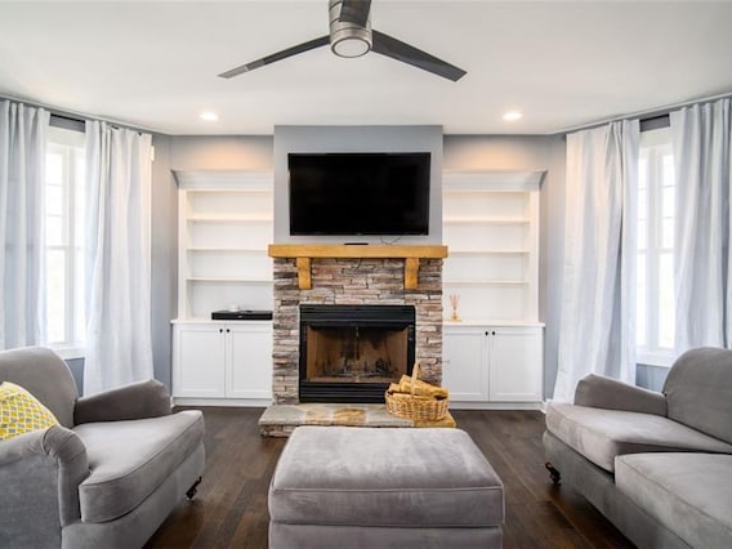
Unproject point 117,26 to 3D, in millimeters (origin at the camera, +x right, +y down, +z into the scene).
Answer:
(-1350, -1350, 2321)

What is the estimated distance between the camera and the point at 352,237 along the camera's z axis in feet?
13.0

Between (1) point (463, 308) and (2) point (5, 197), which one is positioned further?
(1) point (463, 308)

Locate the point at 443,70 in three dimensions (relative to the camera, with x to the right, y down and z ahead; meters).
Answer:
(0.41, -1.07, 2.26)

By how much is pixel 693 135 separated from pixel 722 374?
1899 millimetres

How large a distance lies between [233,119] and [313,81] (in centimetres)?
111

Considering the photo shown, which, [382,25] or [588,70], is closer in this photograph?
[382,25]

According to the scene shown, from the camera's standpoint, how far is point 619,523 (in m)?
2.02

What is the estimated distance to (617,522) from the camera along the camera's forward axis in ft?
6.64

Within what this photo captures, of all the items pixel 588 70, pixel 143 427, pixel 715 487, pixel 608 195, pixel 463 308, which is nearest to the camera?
pixel 715 487

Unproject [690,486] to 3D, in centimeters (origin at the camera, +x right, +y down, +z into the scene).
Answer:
(126, 82, 170)

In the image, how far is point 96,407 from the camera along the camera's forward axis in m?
2.39

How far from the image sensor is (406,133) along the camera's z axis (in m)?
3.95

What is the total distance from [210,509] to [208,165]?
123 inches

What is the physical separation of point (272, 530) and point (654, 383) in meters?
3.37

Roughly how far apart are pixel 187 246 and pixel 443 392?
290 cm

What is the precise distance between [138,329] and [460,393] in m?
3.07

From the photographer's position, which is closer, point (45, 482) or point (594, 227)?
point (45, 482)

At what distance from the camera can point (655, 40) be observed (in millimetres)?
2473

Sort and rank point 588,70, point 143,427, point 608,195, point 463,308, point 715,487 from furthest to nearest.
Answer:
point 463,308 → point 608,195 → point 588,70 → point 143,427 → point 715,487

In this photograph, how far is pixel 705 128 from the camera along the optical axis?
3.27 meters

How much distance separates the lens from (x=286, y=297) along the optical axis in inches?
156

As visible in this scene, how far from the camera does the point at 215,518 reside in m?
2.26
